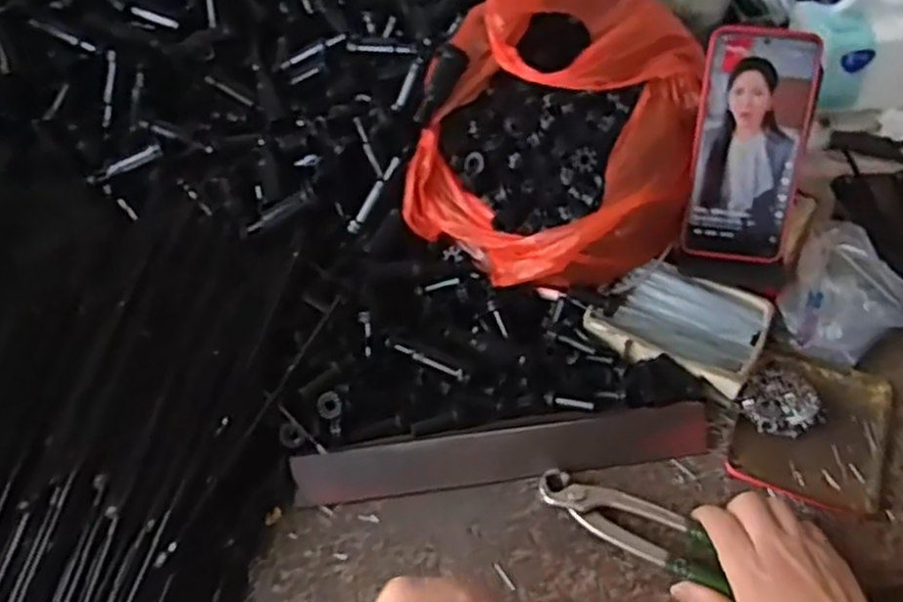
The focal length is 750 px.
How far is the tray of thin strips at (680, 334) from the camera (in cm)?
57.6
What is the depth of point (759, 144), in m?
0.545
